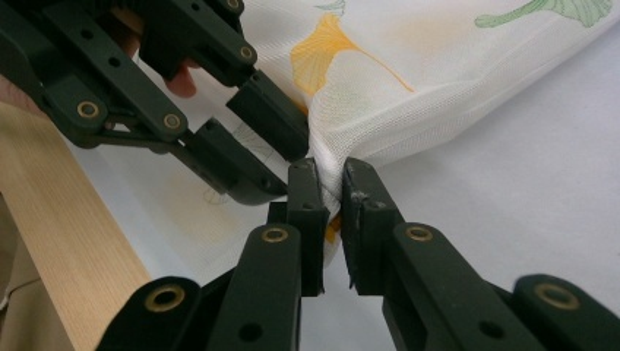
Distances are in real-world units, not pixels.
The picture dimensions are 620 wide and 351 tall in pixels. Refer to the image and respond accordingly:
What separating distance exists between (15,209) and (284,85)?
0.230m

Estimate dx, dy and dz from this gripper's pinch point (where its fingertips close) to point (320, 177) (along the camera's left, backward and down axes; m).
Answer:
(0.005, 0.008, -0.006)

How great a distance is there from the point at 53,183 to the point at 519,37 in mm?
311

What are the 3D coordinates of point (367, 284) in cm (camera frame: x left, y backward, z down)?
(-1.5, -8.1, 2.8)

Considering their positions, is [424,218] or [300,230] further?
[424,218]

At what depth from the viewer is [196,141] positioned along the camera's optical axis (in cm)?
10.8

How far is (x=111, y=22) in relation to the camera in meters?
0.129

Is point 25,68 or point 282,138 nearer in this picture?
point 25,68

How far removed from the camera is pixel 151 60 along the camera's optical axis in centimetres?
14.8

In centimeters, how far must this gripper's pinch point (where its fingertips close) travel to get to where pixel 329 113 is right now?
3.0

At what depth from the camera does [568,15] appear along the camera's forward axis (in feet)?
0.513

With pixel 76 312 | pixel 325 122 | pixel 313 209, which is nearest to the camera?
pixel 313 209

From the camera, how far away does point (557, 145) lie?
14.6 cm

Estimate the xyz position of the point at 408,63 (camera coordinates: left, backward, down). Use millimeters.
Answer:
(-55, -177, -62)

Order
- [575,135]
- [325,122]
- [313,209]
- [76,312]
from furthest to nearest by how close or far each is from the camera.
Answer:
[76,312], [575,135], [325,122], [313,209]

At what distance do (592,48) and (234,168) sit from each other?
184mm

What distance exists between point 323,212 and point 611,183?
0.457 feet

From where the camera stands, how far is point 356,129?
4.24 inches

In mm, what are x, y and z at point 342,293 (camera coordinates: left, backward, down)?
(-15, -146, 54)

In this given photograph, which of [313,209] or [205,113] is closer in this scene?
[313,209]

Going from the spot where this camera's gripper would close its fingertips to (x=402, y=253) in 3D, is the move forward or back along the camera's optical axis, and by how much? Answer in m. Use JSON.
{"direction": "back", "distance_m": 0.047}

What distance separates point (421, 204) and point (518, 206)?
0.135 feet

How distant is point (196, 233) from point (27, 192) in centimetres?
16.0

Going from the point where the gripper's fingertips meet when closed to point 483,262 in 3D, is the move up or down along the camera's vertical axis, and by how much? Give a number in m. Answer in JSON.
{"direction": "down", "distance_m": 0.031}

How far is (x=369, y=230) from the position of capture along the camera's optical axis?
0.078 metres

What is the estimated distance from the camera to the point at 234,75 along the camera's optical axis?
5.23 inches

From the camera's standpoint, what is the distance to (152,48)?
0.465 ft
